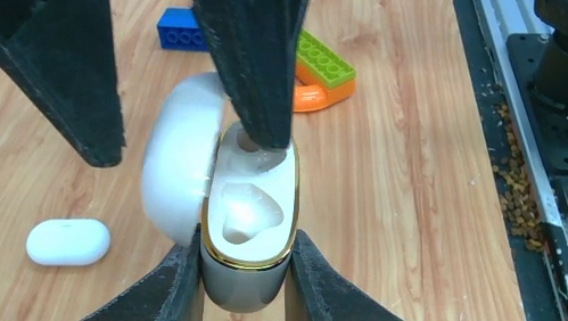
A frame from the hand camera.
**Question:** Which is further into the scene, the spot at pixel <328, 169> or the spot at pixel <87, 228>?
**Answer:** I think the spot at pixel <328, 169>.

**Question:** In this image, is the spot at pixel <451, 261> over 70 cm away from the camera? (Y/N)
**Answer:** N

**Question:** Depth reading at the spot at pixel <250, 270>?
**Answer:** Estimated at 10.6 cm.

**Question:** Estimate the distance from the camera to the spot at pixel <157, 0>.
**Answer:** Roughly 66.0 cm from the viewpoint.

**Question:** Which of these two is further from the camera: the spot at pixel <367, 190>, the spot at pixel <32, 294>?
**Answer:** The farther one is the spot at pixel <367, 190>.

**Question:** Say how far the spot at pixel <157, 0> is from the spot at pixel <451, 261>.
**Answer:** ~50.2 cm

**Question:** How far from the spot at pixel <367, 190> is the spot at pixel <32, 294>?
**Answer:** I get 28.7 cm.

